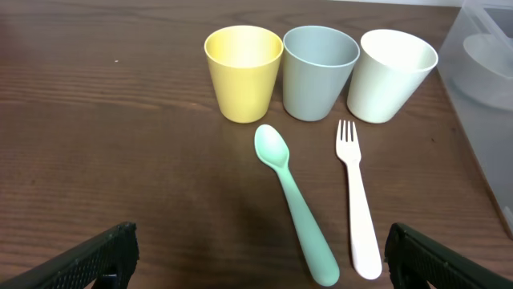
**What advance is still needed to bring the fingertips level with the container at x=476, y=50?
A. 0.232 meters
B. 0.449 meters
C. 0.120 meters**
A

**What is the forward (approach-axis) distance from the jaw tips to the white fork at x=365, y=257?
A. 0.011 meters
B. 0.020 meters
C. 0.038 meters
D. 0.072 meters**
D

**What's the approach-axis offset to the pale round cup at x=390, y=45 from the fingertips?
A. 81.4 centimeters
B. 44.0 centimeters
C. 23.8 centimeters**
C

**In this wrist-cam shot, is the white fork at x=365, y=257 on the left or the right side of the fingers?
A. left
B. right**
B

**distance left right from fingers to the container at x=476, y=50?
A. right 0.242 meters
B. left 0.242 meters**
A

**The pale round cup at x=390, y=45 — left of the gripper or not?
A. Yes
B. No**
B

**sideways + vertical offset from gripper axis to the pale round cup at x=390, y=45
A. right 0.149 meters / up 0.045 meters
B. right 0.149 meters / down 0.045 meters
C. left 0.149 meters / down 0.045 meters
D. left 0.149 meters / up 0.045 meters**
A

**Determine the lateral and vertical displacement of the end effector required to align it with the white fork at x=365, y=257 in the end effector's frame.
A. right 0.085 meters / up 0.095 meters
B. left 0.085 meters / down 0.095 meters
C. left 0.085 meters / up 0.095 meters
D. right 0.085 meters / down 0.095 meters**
D

